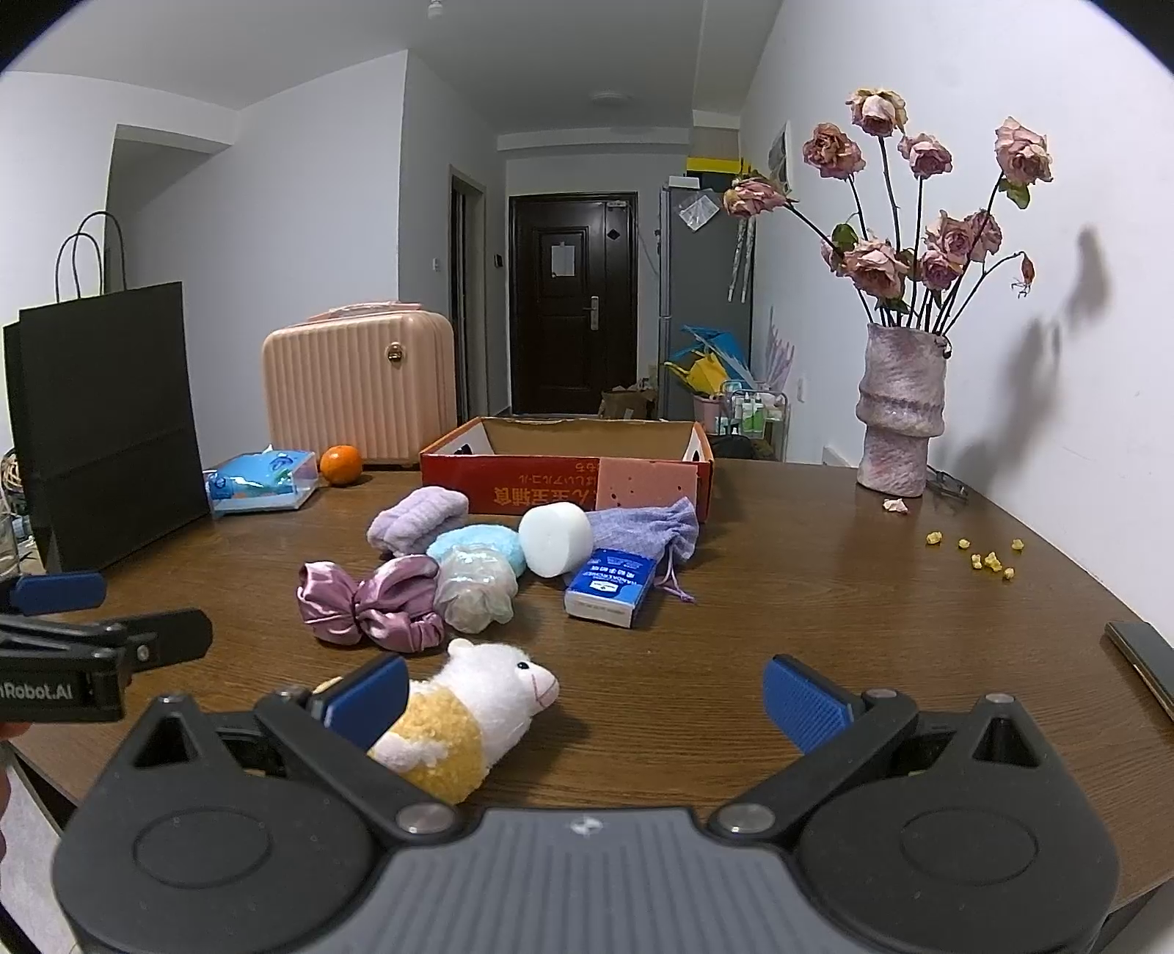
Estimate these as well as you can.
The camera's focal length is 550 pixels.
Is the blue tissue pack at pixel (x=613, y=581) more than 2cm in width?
Yes.

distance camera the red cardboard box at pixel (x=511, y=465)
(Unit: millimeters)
Roughly 584mm.

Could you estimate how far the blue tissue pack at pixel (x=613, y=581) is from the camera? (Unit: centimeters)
Roughly 41cm.

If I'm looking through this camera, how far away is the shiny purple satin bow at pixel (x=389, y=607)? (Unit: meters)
Roughly 0.36m.

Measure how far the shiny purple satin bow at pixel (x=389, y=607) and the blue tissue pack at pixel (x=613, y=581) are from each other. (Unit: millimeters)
Roughly 165mm.

